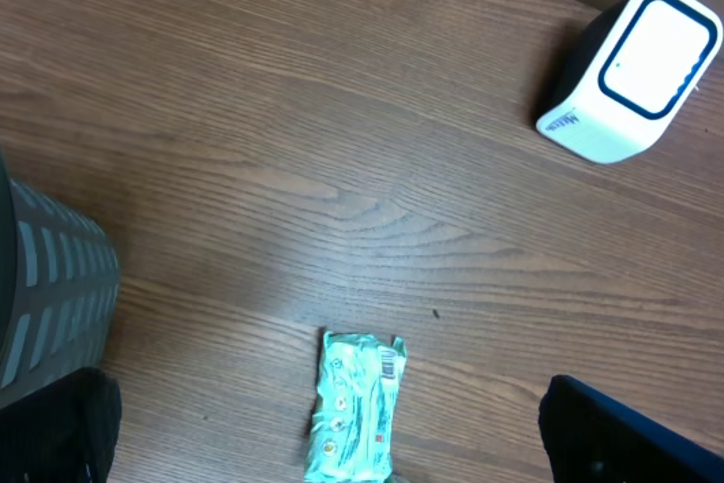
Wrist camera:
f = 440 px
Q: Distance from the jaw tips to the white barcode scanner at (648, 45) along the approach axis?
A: roughly 12.6 inches
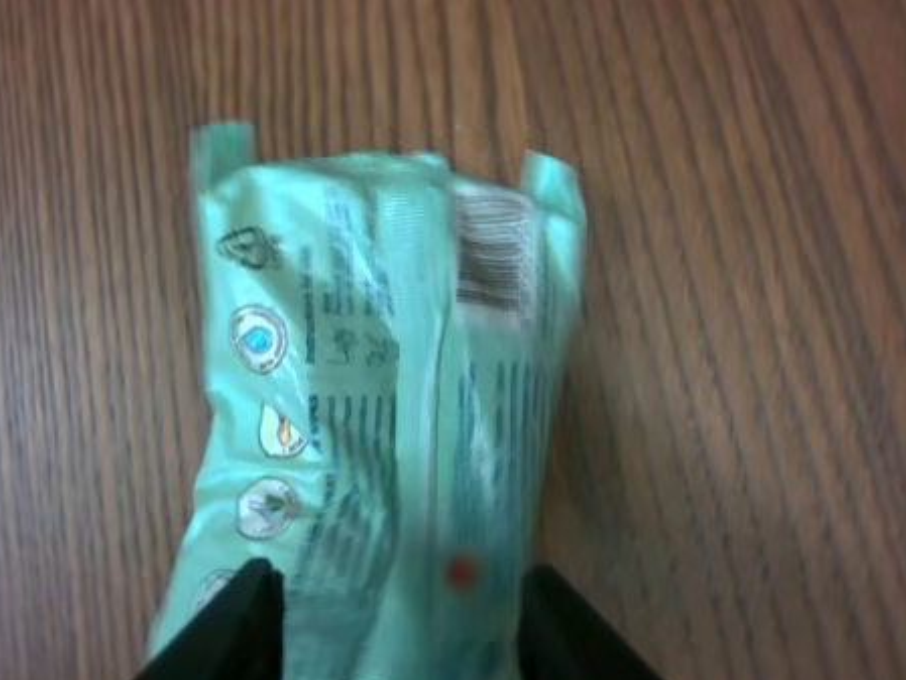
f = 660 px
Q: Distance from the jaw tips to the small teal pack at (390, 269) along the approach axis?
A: roughly 1.8 inches
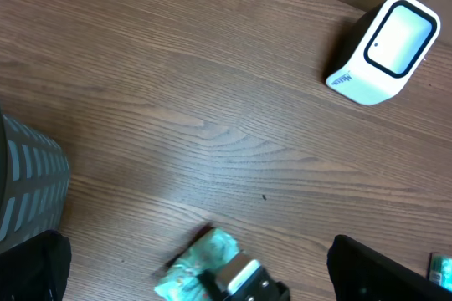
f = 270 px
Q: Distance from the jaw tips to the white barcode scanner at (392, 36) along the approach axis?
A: roughly 12.5 inches
